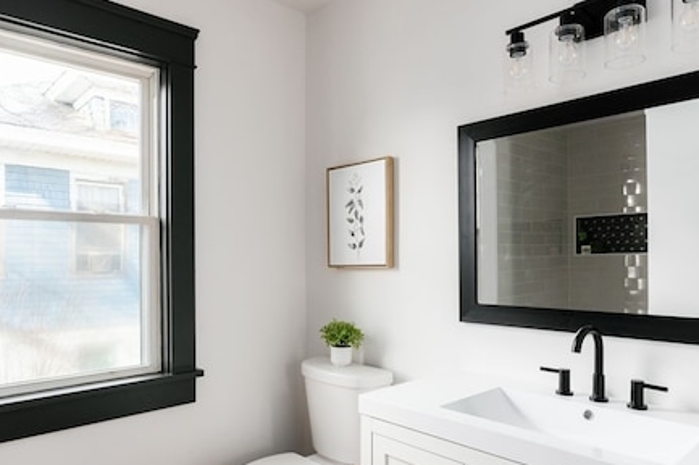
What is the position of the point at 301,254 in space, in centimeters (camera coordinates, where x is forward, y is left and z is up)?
(267, 25, -11)

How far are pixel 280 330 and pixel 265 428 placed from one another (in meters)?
0.47

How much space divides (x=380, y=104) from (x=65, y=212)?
4.45 ft

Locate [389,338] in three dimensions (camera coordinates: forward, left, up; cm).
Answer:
(226, -17, -46)

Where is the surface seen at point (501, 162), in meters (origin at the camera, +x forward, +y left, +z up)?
(1.95, -0.54, 0.25)

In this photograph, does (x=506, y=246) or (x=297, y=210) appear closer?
(x=506, y=246)

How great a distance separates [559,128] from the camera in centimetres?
180

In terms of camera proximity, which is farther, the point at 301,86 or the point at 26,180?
the point at 301,86

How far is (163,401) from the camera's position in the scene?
2.07 m

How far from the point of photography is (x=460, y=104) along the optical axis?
2.07m

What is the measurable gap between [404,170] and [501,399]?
99cm

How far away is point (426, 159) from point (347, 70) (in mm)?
656

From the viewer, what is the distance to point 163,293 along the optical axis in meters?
2.15

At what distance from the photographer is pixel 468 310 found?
1.97 metres

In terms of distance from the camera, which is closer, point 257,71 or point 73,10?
point 73,10

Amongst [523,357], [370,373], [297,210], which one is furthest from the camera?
[297,210]

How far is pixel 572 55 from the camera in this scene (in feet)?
5.66

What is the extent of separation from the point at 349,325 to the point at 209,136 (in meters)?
1.03

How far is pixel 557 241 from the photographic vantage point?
180 centimetres

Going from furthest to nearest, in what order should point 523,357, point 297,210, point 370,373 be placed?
point 297,210 > point 370,373 > point 523,357

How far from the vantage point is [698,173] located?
4.98 ft

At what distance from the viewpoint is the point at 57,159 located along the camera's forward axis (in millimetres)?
1933

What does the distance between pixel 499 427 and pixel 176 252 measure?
143 centimetres
